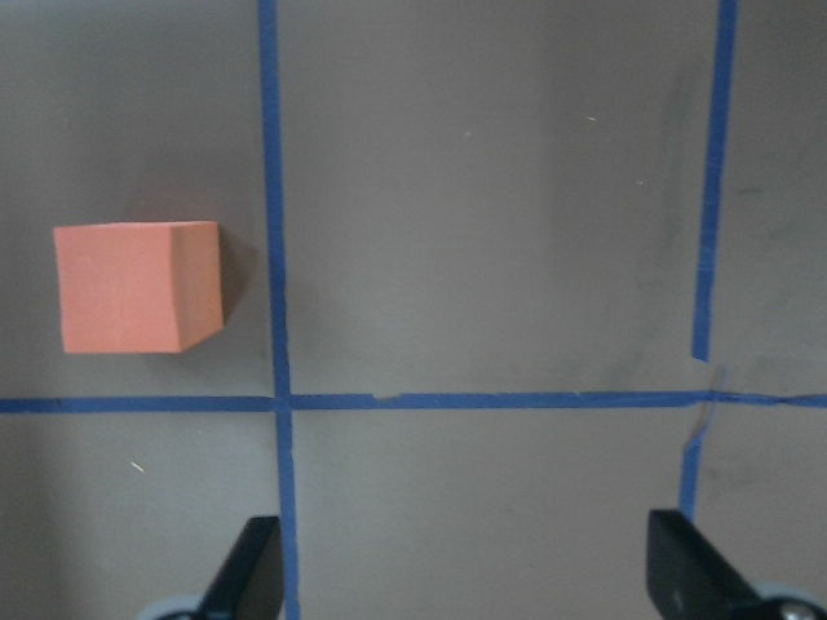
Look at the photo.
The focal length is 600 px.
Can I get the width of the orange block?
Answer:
About 80 mm.
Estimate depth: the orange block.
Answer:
Depth: 291 mm.
